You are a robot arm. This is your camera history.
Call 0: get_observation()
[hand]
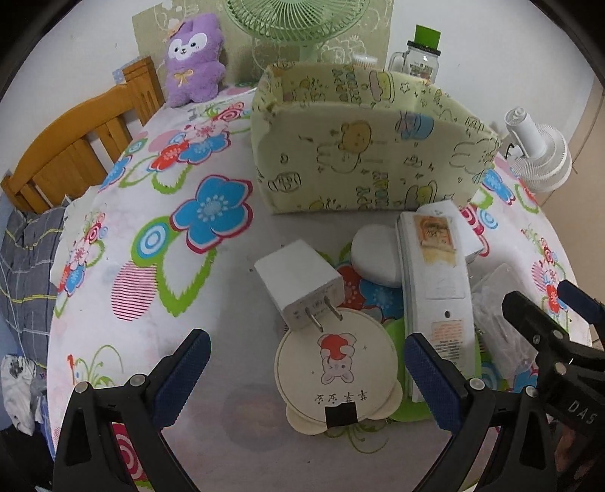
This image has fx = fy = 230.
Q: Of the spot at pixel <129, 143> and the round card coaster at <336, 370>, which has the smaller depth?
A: the round card coaster at <336, 370>
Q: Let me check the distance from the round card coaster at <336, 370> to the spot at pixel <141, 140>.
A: 44.8 centimetres
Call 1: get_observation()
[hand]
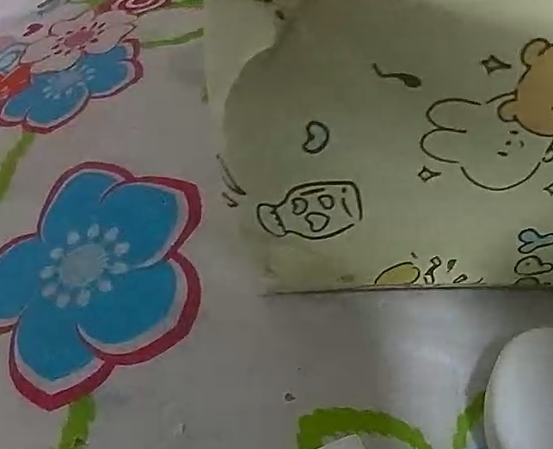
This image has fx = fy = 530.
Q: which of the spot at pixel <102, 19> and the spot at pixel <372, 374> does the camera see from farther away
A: the spot at pixel <102, 19>
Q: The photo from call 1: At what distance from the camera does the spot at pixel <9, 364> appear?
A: 14.2 centimetres
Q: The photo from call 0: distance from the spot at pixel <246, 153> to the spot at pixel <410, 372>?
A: 26.1 centimetres
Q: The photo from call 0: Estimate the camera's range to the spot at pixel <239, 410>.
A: 12.2 centimetres
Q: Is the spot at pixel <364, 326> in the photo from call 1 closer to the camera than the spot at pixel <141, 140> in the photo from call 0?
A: yes
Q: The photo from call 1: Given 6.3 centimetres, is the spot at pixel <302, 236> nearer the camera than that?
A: no
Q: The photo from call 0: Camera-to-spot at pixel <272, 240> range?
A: 18.2 centimetres
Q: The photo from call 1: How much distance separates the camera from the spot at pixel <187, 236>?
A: 17.0 centimetres
